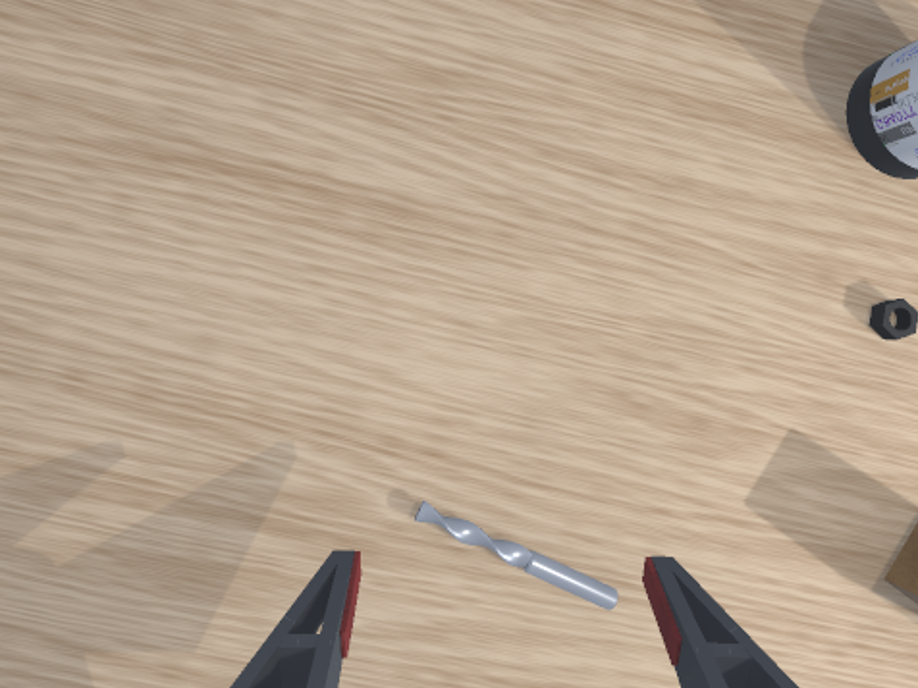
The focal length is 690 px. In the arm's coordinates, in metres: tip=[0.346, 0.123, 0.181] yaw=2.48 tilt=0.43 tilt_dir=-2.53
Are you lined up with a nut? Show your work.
Nut: at (903, 318)
Spot straight below the gripper: (419, 433)
Error right in the image ≈ 0.216 m
Error up in the image ≈ 0.050 m
Image right, in the arm's axes = (cos(yaw), sin(yaw)) = (cos(2.48), sin(2.48)) = (-0.789, 0.614)
Image up, in the arm's axes = (-sin(yaw), cos(yaw)) = (-0.614, -0.789)
Move = error right × image right + error up × image up = 0.216 × (-0.789, 0.614) + 0.050 × (-0.614, -0.789) = (-0.201, 0.093) m
Goal = tip + move = (0.346, 0.123) + (-0.201, 0.093) = (0.145, 0.216) m
Distance to move = √((-0.201)² + 0.093²) = 0.221 m
Lined up (within 0.02 m)? 0.221 ≥ 0.02, so no
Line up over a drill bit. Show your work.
Drill bit: at (523, 559)
Spot straight below the gripper: (419, 433)
Error right in the image ≈ 0.043 m
Error up in the image ≈ -0.050 m
Image right, in the arm's axes = (cos(yaw), sin(yaw)) = (cos(2.48), sin(2.48)) = (-0.789, 0.614)
Image up, in the arm's axes = (-sin(yaw), cos(yaw)) = (-0.614, -0.789)
Move = error right × image right + error up × image up = 0.043 × (-0.789, 0.614) + (-0.050) × (-0.614, -0.789) = (-0.003, 0.066) m
Goal = tip + move = (0.346, 0.123) + (-0.003, 0.066) = (0.343, 0.189) m
Distance to move = √((-0.003)² + 0.066²) = 0.066 m
Lined up before moving (within 0.02 m)? 0.066 ≥ 0.02, so no
